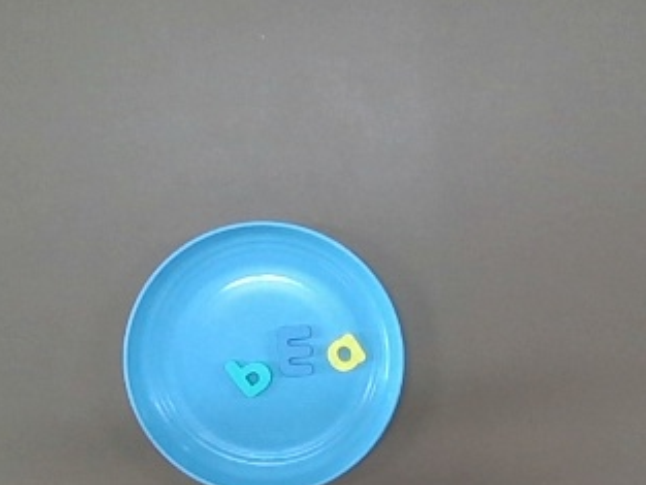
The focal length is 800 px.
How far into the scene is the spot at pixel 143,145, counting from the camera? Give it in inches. 23.0 in.
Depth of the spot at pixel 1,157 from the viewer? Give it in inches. Roughly 23.0 in.
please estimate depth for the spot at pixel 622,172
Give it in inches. Looks like 23.0 in.
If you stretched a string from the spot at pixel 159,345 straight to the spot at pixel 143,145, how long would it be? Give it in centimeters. I get 14.3 cm.
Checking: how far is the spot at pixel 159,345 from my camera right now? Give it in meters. It's 0.574 m away.
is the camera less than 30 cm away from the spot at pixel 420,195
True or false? False.
